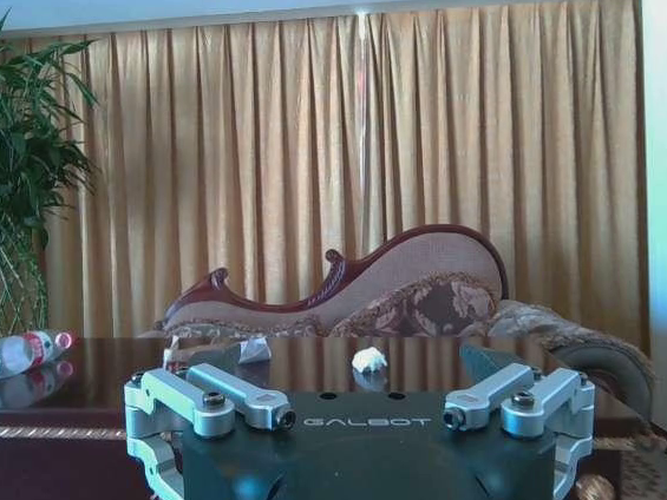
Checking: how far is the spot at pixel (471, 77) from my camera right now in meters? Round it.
2.7 metres
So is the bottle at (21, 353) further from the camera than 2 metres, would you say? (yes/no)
no
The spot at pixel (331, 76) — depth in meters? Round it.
2.8 metres
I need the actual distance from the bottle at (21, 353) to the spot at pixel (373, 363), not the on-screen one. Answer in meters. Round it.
0.6 metres
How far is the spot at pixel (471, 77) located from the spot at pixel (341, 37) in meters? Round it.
0.8 metres
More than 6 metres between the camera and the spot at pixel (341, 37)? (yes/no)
no
